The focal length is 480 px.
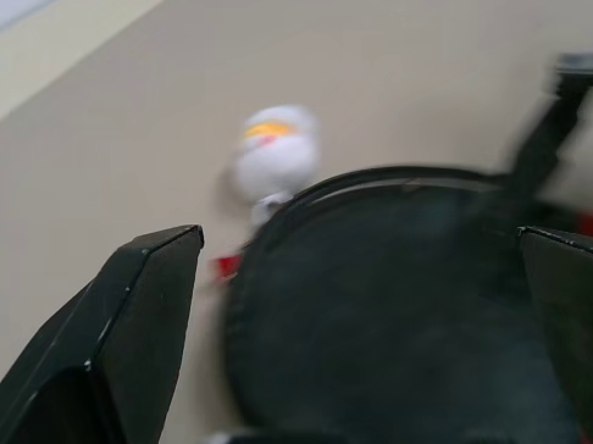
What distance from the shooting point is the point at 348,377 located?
196 millimetres

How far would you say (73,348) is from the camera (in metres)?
0.063

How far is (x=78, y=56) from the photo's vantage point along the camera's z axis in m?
0.520

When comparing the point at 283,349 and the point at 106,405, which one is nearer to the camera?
the point at 106,405

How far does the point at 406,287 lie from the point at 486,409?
0.206 ft

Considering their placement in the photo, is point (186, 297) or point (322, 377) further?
point (322, 377)

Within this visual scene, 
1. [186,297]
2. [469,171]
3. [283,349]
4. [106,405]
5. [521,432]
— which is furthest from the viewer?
[469,171]

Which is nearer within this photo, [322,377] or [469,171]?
[322,377]

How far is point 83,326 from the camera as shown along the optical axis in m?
0.066

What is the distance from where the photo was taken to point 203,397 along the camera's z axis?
0.687 feet

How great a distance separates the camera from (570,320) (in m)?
0.083

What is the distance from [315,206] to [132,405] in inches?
7.93

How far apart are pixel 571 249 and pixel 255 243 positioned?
181 millimetres

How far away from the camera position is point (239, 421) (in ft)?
0.647

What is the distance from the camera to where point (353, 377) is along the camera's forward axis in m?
0.196

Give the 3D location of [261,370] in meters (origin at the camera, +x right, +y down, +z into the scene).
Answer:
(-0.014, 0.061, 0.203)

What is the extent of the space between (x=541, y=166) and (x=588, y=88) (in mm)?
40

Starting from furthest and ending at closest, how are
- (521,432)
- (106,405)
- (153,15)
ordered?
(153,15) > (521,432) > (106,405)

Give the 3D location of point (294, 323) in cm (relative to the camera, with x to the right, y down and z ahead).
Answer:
(-0.1, 4.5, 21.7)

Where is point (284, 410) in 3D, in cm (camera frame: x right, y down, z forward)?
(-0.4, 7.2, 18.9)

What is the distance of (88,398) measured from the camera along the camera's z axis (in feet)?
0.205

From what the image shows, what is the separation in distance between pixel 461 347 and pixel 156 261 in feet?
0.503
